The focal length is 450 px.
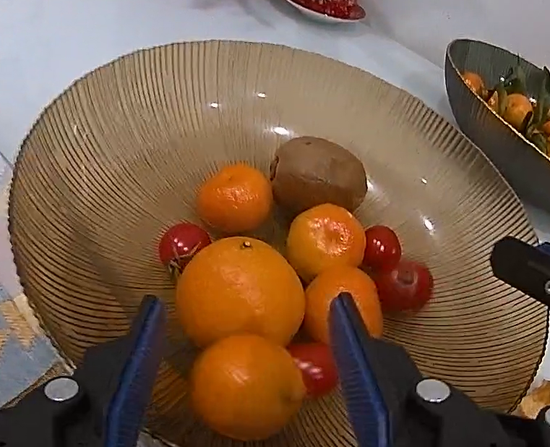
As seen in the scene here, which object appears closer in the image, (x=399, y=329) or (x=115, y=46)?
(x=399, y=329)

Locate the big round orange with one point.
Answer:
(240, 291)

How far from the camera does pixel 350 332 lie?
0.10 m

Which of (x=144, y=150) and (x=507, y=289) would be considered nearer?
(x=507, y=289)

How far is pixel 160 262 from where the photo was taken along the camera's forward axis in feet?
0.75

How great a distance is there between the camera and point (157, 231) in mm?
241

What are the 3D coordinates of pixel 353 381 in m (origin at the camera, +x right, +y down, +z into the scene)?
(0.017, 0.034, 0.091)

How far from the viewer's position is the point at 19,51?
33.8 centimetres

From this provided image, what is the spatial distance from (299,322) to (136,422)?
12.5cm

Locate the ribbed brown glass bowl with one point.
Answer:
[129,137]

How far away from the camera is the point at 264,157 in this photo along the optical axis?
0.29 m

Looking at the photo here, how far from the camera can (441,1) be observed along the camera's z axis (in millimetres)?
514

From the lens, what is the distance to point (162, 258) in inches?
8.81

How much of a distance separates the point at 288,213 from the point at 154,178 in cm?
8.3

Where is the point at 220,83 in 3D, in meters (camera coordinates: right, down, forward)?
(-0.035, -0.091, 0.281)

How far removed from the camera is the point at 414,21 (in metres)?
0.55

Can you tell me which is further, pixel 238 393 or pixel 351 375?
pixel 238 393

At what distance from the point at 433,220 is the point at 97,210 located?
0.20 m

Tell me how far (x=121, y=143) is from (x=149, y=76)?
46 millimetres
